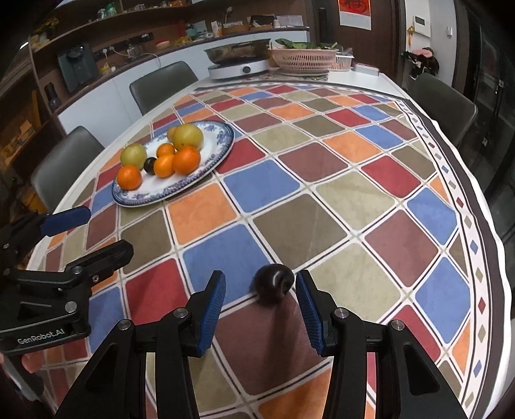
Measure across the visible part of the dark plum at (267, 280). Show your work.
True span ≈ 2.7 cm
Edge pixels: (256, 271), (286, 294)
Span in pixels = sqrt((286 - 256)^2 + (294 - 271)^2) = 38 px
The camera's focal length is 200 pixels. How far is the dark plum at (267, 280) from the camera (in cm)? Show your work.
Distance from the camera = focal length * true span / span in pixels = 200 * 2.7 / 38 = 14.2 cm
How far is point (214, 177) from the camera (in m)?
0.24
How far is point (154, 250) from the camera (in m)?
0.19
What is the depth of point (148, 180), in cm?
26.1
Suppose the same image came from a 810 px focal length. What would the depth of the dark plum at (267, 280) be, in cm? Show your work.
Distance from the camera = focal length * true span / span in pixels = 810 * 2.7 / 38 = 57.6 cm
